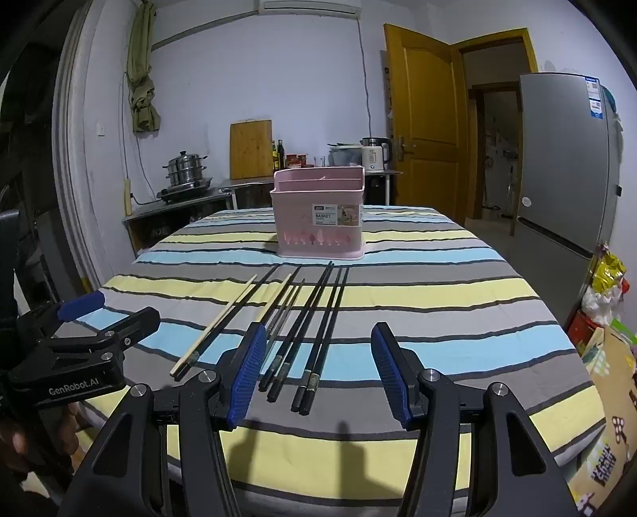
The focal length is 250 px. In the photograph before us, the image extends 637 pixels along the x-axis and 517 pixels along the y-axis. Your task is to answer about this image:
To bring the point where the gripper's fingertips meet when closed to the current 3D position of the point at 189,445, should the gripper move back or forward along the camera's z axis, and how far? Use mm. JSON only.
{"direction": "back", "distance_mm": 85}

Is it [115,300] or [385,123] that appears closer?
[115,300]

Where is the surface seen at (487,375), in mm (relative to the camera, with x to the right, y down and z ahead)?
(149, 95, 161)

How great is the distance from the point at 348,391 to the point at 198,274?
0.302 metres

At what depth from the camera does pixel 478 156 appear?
2.582m

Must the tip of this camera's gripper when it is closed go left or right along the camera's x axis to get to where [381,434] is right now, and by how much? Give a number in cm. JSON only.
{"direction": "right", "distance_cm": 4.4}

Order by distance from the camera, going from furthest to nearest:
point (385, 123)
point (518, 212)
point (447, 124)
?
point (518, 212), point (385, 123), point (447, 124)

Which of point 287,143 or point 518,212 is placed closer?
point 287,143

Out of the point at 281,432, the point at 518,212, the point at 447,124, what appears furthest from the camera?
the point at 518,212

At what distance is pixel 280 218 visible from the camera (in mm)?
387

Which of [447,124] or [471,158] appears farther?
[471,158]

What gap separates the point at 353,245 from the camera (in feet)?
1.245

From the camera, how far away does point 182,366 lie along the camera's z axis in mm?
198

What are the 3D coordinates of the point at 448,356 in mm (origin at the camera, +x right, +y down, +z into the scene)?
(121, 82, 192)

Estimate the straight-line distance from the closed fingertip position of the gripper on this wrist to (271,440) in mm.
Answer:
92

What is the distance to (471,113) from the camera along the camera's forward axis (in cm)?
228.8

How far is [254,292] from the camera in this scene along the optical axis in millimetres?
316

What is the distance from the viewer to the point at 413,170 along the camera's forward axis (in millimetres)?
1638

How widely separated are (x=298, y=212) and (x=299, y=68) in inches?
70.87

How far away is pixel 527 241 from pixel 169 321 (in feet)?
4.496

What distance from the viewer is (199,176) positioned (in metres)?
1.376

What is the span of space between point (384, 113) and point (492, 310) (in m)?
2.044

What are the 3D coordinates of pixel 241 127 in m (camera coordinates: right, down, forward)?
(-0.551, -1.021, 1.526)

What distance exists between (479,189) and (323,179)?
3.427 m

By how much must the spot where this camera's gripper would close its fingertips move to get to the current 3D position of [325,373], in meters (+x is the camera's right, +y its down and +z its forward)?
(0.006, 0.054, 0.065)

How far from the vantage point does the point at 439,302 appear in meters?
0.265

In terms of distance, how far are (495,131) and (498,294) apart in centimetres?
403.4
